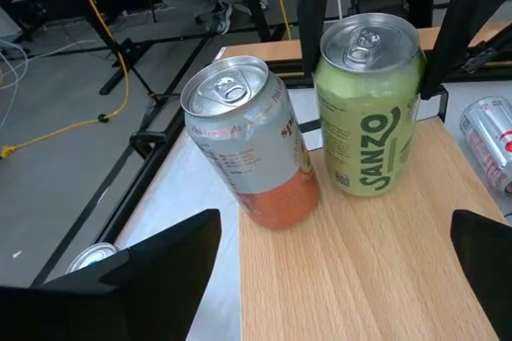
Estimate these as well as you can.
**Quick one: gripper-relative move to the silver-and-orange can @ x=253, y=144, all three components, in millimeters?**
left: 39, up: 5, forward: 79

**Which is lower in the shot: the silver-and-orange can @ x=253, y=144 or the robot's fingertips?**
the robot's fingertips

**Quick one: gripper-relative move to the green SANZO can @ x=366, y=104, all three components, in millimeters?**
right: 24, up: 27, forward: 85

